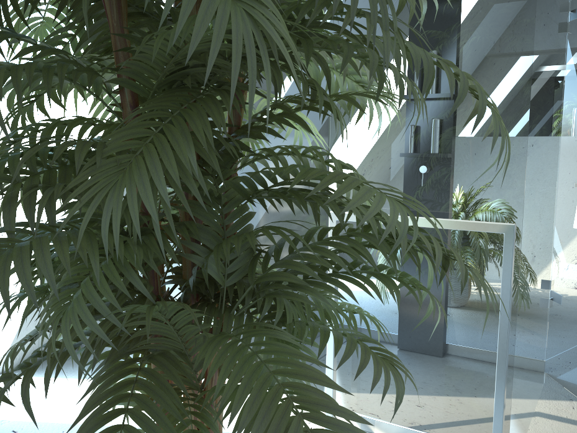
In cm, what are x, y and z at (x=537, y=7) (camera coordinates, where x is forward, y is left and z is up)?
(258, -117, 98)

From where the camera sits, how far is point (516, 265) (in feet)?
5.86

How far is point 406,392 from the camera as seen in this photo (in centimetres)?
203

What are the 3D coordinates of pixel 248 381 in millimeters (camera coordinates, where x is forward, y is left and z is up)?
(653, 48, -196)

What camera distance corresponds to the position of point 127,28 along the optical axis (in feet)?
2.46

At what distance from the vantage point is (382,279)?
88 centimetres

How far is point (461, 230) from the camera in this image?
1869mm

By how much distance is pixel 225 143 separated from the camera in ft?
2.57

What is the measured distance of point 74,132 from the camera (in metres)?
2.19

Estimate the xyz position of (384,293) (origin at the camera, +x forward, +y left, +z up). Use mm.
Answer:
(2038, -355, -286)

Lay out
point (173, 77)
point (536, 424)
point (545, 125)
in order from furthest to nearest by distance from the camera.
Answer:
1. point (545, 125)
2. point (536, 424)
3. point (173, 77)

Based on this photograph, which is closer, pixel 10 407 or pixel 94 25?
pixel 94 25

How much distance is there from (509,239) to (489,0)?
77cm

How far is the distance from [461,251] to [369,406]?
2.35 ft

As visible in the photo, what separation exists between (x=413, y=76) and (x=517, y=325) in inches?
60.0

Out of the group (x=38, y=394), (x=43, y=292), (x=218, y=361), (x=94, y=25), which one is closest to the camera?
(x=218, y=361)

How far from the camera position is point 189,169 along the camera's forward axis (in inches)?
26.4

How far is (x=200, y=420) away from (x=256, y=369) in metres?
0.31

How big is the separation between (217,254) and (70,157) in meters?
0.25

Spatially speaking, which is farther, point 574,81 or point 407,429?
point 574,81

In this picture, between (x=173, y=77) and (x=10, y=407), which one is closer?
(x=173, y=77)

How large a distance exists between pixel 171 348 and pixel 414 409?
4.65ft

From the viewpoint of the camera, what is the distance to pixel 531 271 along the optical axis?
2702 millimetres
